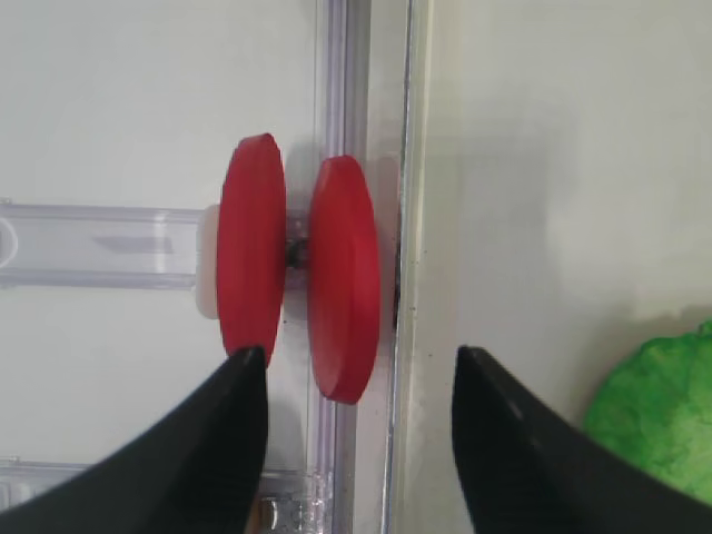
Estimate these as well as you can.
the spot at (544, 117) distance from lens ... 22.3cm
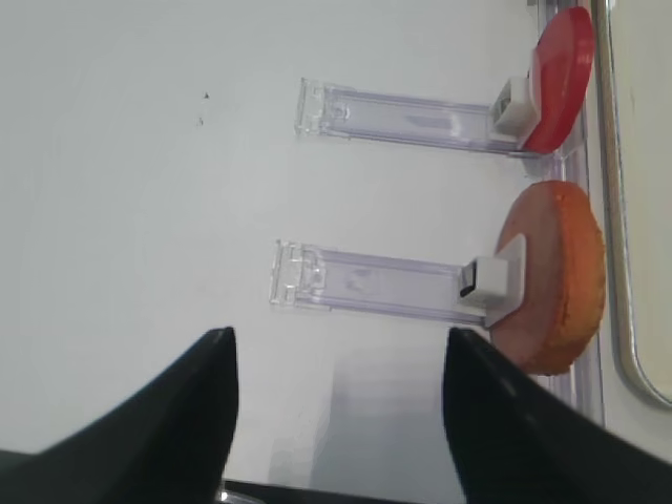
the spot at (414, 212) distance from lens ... 32.2cm
